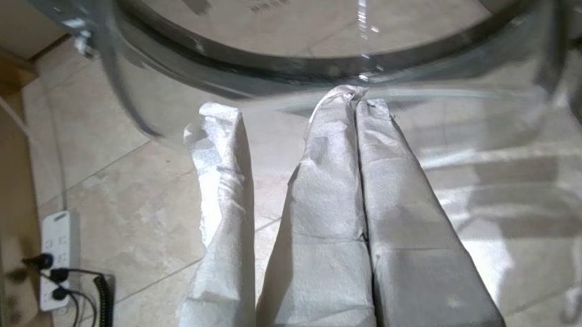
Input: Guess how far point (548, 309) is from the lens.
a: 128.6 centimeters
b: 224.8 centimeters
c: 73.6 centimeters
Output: c
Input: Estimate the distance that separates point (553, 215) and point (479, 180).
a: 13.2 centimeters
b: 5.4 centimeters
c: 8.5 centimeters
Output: a
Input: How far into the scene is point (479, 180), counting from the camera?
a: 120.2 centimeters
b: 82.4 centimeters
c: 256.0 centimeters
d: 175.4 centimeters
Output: b
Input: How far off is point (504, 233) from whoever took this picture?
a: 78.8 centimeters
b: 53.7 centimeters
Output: a
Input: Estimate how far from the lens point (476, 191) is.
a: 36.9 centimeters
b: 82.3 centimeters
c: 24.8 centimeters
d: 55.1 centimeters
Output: b
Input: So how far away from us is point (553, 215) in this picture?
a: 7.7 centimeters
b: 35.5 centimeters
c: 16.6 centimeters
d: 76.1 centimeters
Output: d
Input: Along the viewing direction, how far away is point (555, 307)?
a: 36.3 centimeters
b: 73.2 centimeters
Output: b
